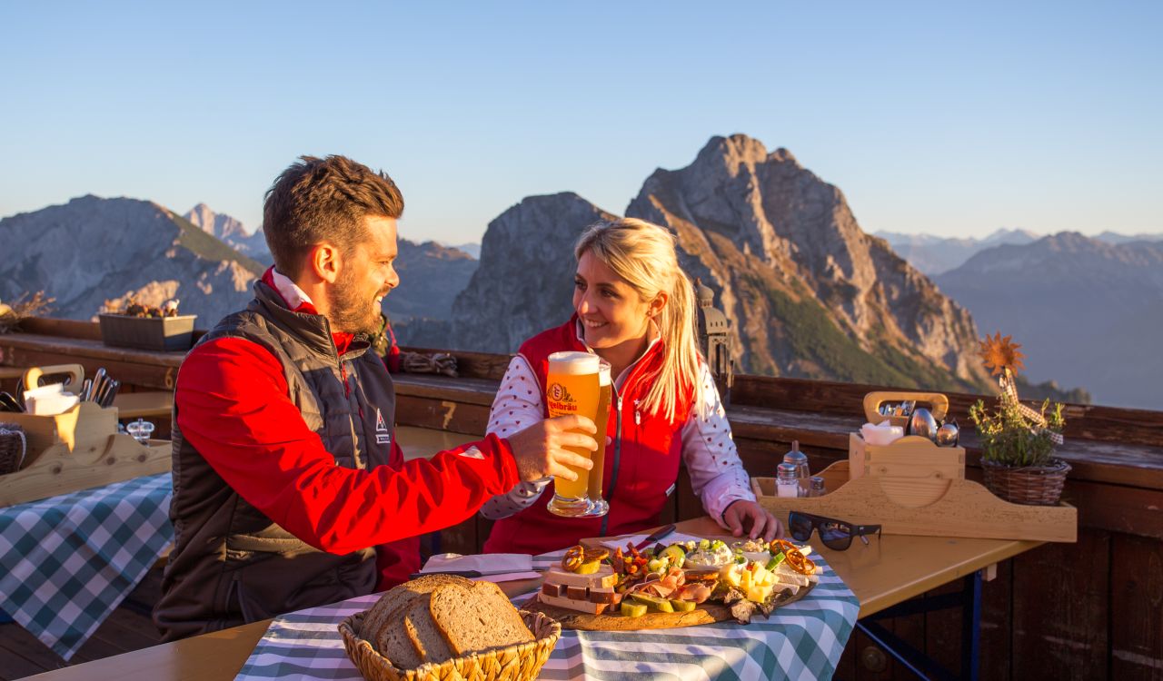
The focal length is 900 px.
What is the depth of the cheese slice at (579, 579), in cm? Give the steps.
Edges: (542, 578), (616, 576)
Physical size ≈ 12.8 cm
Size in the image = √((616 - 542)² + (578 - 576)²) = 74 px
Depth = focal length × physical size / size in the image = 900 × 12.8 / 74 = 155.7 cm
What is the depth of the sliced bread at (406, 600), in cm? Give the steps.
Edges: (361, 636), (456, 575)
Physical size ≈ 16.9 cm
Size in the image = √((456 - 361)² + (636 - 575)²) = 113 px
Depth = focal length × physical size / size in the image = 900 × 16.9 / 113 = 134.6 cm
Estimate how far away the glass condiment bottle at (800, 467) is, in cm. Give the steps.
Edges: (792, 441), (807, 496)
Physical size ≈ 15.2 cm
Size in the image = √((807 - 792)² + (496 - 441)²) = 57 px
Depth = focal length × physical size / size in the image = 900 × 15.2 / 57 = 240.0 cm
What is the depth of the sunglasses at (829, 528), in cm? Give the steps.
Edges: (788, 520), (880, 535)
Physical size ≈ 21.8 cm
Size in the image = √((880 - 788)² + (535 - 520)²) = 93 px
Depth = focal length × physical size / size in the image = 900 × 21.8 / 93 = 211.0 cm
